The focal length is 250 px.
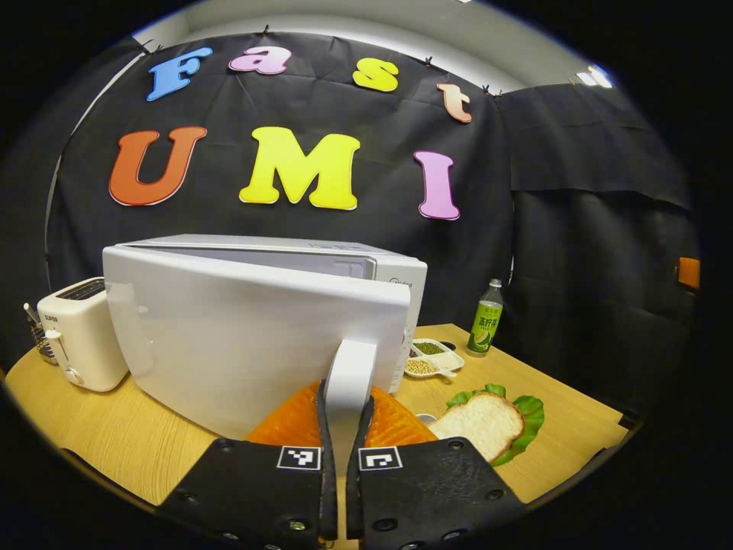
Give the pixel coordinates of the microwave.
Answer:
(287, 305)

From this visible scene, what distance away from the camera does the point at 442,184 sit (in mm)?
781

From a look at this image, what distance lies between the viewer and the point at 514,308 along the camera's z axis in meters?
0.896

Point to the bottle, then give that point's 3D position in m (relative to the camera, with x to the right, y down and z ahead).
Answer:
(486, 326), at (0.272, 0.129, 0.491)

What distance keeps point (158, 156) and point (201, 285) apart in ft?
2.229

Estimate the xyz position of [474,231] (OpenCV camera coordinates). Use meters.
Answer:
(0.420, -0.188, 0.868)

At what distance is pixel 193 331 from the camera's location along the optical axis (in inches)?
5.57

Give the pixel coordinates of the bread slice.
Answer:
(482, 422)

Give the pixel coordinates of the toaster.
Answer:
(81,332)

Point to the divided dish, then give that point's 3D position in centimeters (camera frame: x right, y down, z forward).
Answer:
(433, 357), at (14.5, 19.6, 48.0)

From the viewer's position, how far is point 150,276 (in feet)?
0.439

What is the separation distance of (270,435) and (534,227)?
1.077 meters

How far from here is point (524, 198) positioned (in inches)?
32.73

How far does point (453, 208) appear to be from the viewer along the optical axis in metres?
0.808

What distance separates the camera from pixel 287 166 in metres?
0.602

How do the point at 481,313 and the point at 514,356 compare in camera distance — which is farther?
the point at 514,356

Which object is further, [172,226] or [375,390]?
[172,226]

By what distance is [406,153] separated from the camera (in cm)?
73.4

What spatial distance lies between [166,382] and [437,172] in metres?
0.928

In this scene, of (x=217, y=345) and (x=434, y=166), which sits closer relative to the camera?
(x=217, y=345)

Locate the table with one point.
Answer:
(111,435)

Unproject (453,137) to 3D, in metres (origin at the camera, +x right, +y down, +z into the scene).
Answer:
(0.351, -0.602, 0.771)

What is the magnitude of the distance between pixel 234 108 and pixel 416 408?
946 millimetres
